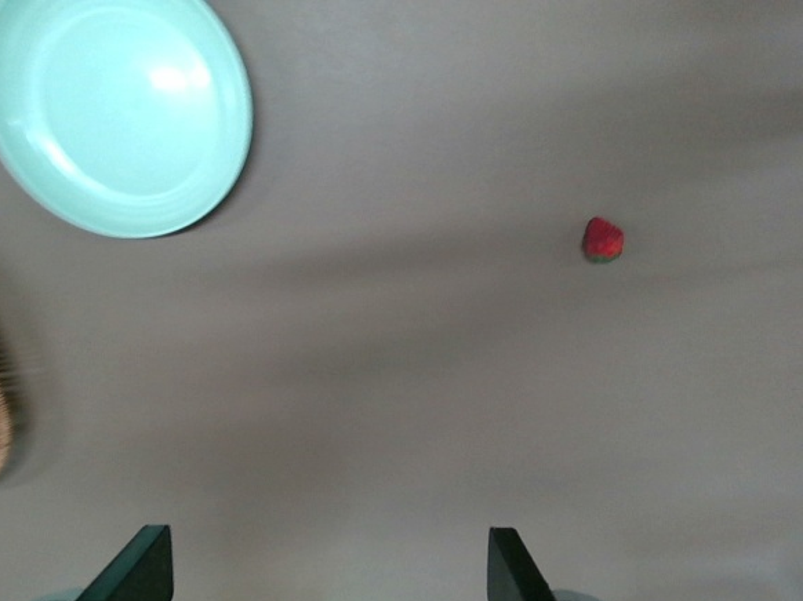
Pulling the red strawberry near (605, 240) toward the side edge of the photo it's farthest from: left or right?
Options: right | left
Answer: left
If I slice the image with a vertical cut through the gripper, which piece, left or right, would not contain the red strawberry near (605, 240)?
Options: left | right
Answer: left
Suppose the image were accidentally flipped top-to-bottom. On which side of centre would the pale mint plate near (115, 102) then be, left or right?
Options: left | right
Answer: left
